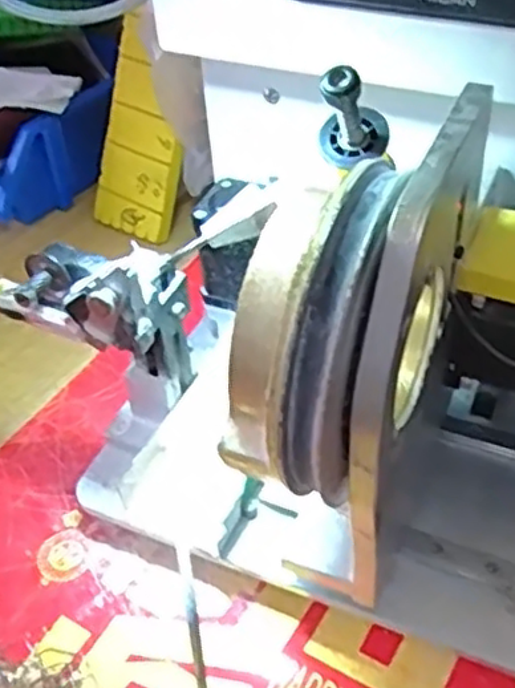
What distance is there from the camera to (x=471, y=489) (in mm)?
395

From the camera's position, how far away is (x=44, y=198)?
0.617m

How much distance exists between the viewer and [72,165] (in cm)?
61.1

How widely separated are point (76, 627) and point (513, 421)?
0.237 metres

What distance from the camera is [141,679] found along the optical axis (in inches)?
14.21

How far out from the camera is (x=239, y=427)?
27.1 cm

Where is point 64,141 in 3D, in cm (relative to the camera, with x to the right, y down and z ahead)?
(-14.1, -14.9, 59.4)

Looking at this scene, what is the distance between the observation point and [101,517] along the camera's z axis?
0.399 metres

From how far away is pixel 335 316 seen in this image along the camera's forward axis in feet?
0.775

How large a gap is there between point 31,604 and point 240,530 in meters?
0.103

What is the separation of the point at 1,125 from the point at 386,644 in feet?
1.423

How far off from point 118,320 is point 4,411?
6.98 inches

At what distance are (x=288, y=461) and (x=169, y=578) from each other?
0.504ft

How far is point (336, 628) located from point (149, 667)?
8.4cm

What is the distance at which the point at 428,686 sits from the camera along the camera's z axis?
1.141 feet

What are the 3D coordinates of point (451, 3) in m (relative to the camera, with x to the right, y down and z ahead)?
(0.073, -0.127, 0.293)

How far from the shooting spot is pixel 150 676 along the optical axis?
361 millimetres

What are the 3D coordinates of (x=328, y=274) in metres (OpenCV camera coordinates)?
(0.021, -0.021, 0.239)
